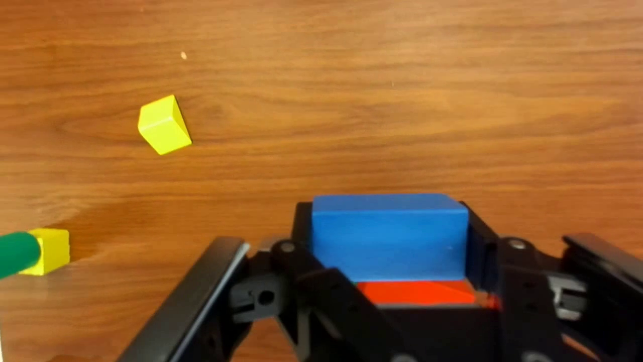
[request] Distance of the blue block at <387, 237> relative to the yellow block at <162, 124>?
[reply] approximately 216 mm
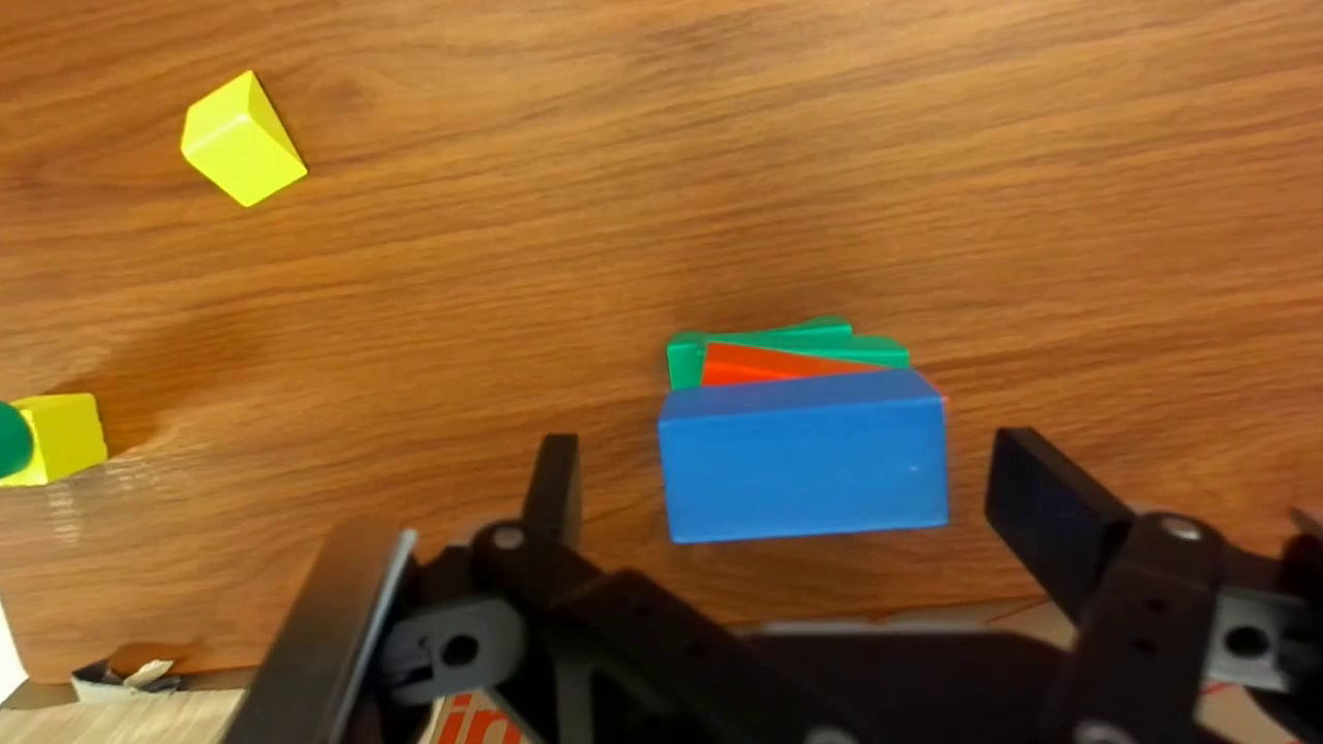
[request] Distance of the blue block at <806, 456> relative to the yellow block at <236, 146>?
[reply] approximately 230 mm
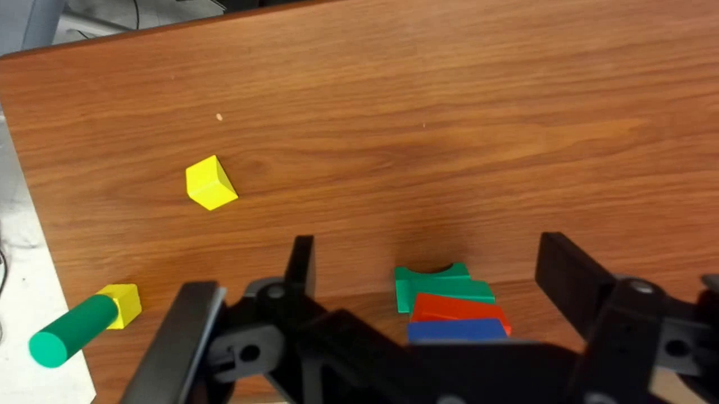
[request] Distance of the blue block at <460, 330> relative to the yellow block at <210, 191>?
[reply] approximately 223 mm
